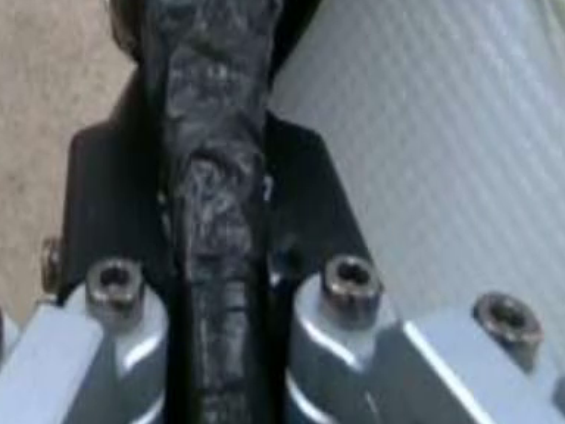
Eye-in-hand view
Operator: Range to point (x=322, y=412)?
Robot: Roughly 93 mm.
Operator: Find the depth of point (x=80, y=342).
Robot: Roughly 78 mm.
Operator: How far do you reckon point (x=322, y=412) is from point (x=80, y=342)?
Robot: Roughly 31 mm.
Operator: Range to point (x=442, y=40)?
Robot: Roughly 165 mm.
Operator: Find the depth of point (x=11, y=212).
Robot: Roughly 572 mm.
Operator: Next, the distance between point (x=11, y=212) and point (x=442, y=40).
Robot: Roughly 482 mm.
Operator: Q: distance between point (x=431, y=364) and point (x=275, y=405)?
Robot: Roughly 24 mm.
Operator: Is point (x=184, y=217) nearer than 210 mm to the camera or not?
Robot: Yes.
